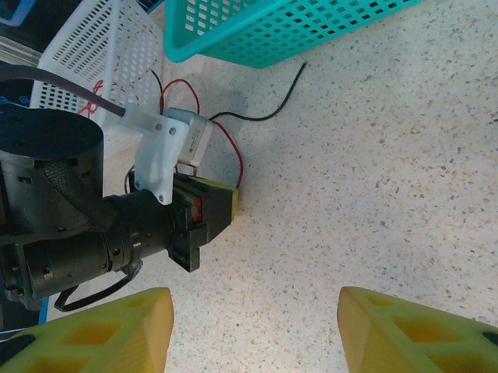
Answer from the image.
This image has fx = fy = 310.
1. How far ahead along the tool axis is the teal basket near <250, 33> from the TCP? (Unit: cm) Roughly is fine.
23 cm more.
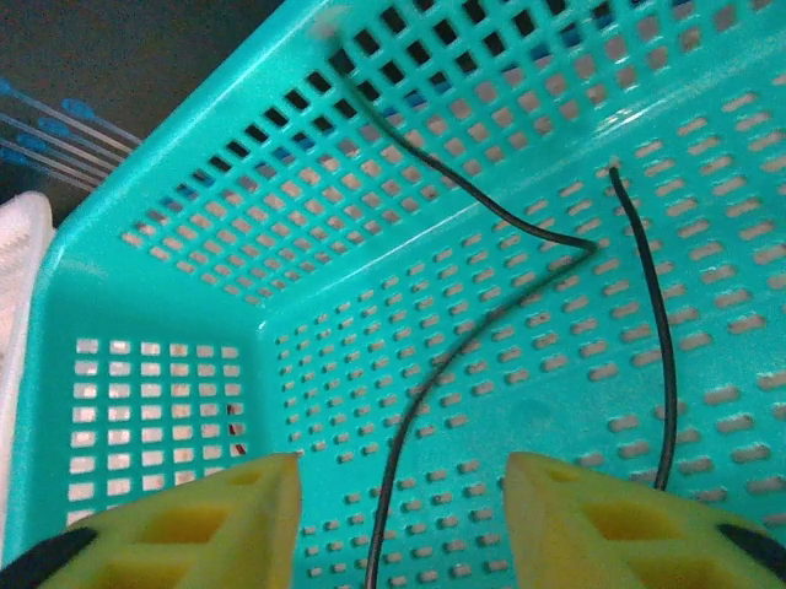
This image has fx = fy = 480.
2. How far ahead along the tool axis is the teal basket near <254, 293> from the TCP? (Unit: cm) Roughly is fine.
16 cm more.
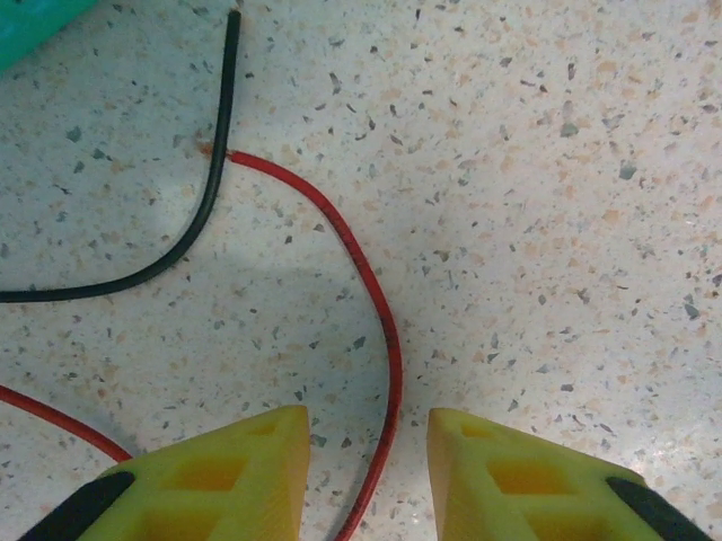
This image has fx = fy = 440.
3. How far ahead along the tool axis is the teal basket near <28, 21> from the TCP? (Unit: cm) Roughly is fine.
5 cm more.
